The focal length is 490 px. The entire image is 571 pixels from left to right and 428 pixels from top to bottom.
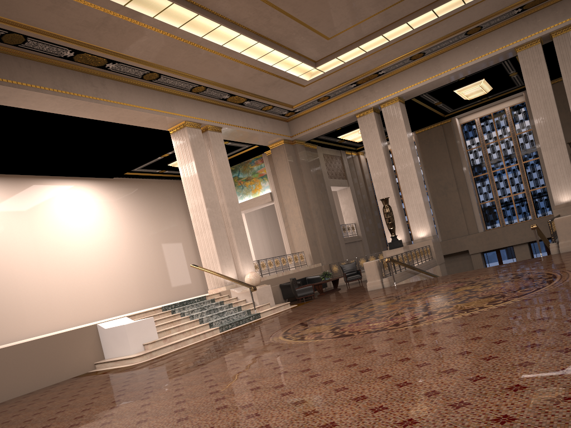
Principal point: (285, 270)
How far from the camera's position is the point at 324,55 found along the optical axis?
15.5 m

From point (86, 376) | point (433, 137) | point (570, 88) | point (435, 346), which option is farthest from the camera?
point (433, 137)

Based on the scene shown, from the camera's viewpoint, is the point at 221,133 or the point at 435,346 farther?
the point at 221,133

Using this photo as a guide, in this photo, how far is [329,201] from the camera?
73.4ft

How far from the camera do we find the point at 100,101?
12.5 m

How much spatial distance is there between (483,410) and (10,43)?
1178 centimetres

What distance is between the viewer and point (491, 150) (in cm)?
2338

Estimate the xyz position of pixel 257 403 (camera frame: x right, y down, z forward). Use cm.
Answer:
(-25, 120, 443)

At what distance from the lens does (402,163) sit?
18.3m

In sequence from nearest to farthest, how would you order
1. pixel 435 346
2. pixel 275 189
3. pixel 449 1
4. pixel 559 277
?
1. pixel 435 346
2. pixel 559 277
3. pixel 449 1
4. pixel 275 189

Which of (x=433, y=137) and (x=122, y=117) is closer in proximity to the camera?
(x=122, y=117)

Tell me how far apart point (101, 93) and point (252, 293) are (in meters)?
6.75

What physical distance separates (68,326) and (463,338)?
49.1 ft

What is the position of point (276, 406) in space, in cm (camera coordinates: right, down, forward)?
(-8, 116, 419)

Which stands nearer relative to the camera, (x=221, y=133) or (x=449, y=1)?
(x=449, y=1)

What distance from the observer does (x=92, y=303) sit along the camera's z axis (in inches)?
696

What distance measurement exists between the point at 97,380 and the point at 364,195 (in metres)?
19.6

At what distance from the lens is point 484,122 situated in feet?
76.8

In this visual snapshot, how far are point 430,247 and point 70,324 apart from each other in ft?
42.5

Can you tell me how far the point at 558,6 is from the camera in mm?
15007

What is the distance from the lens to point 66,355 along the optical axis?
33.7 feet

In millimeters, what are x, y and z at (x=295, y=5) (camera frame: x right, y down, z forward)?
(241, -6557, 12146)

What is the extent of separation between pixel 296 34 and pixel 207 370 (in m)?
10.6
